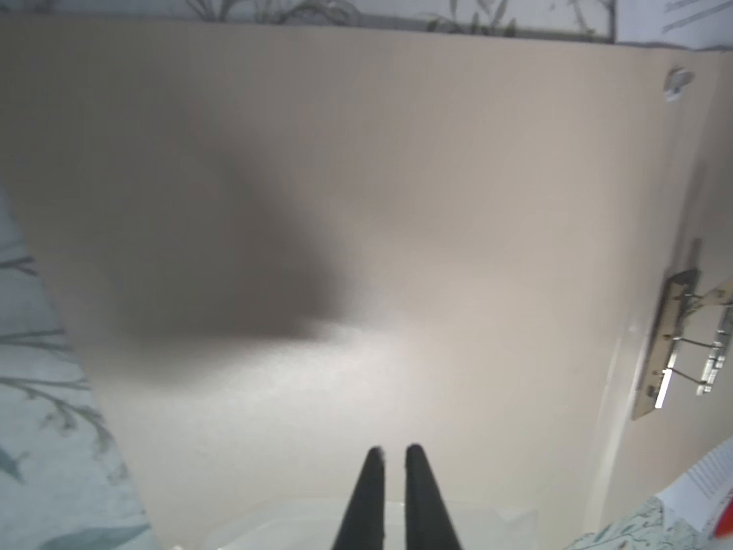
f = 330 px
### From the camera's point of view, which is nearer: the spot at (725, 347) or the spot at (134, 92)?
Closer: the spot at (134, 92)

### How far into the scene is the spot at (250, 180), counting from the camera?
About 9.6 centimeters.

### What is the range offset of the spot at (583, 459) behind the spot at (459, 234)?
Roughly 8.9 centimeters farther from the camera.

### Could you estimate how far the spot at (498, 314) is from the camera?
Roughly 14.2 centimeters from the viewpoint.

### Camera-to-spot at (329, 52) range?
9.1 centimeters from the camera.

